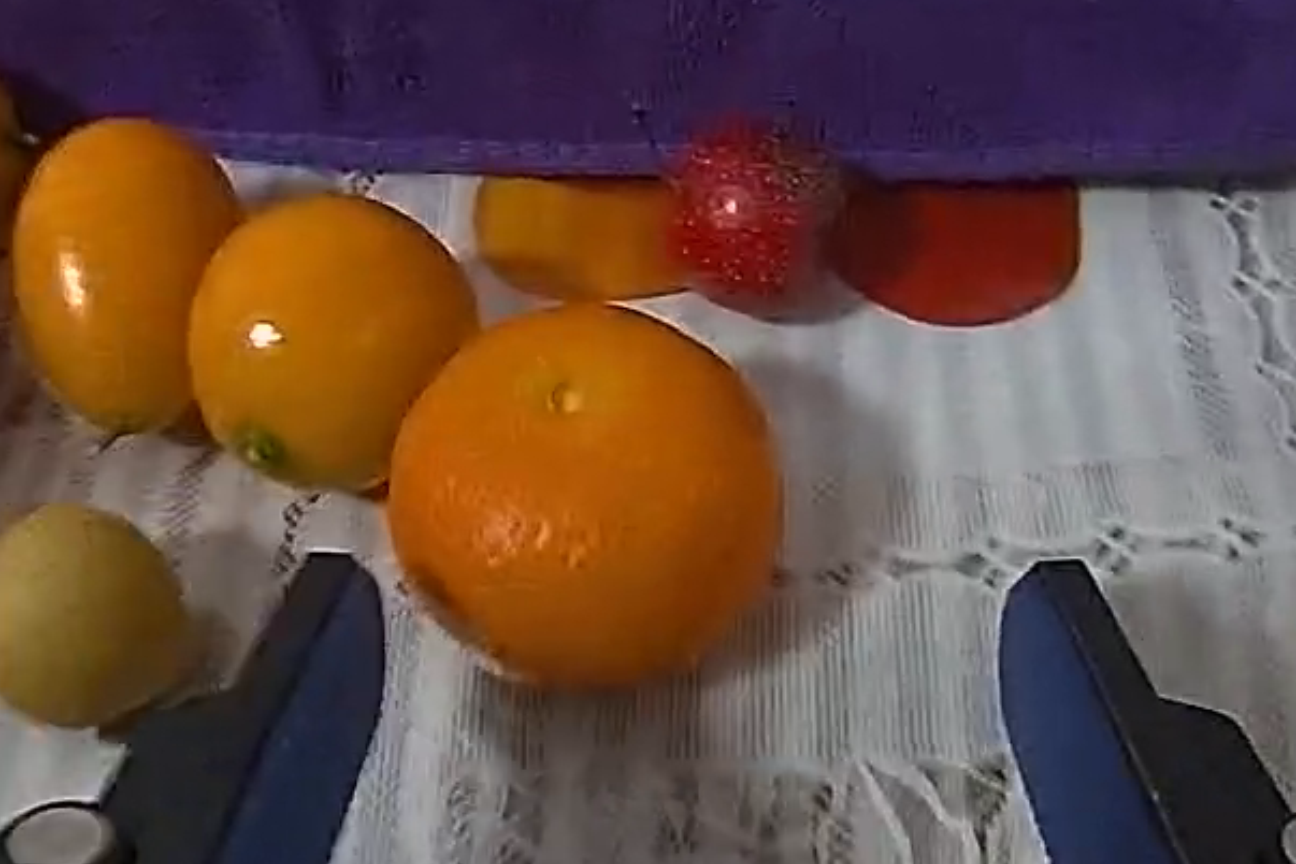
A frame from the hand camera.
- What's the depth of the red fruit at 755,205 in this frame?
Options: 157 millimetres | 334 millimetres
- 157 millimetres
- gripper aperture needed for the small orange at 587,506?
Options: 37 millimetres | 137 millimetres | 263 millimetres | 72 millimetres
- 37 millimetres
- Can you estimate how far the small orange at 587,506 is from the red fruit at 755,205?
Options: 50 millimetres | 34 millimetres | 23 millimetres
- 50 millimetres
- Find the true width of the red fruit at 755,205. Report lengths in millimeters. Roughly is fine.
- 19 millimetres
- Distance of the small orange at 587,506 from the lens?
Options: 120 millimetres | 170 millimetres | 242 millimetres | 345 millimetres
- 120 millimetres
